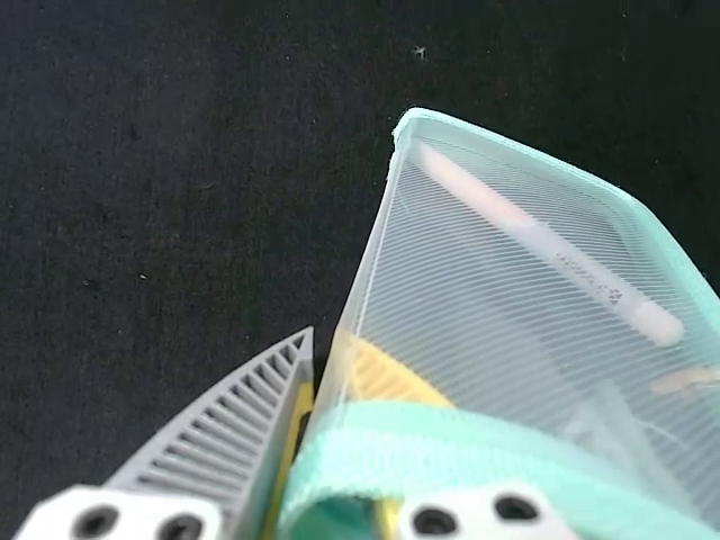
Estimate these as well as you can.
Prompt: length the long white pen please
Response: 11.9 centimetres.

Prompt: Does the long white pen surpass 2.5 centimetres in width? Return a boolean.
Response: False

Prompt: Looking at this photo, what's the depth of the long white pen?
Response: 19.3 centimetres.

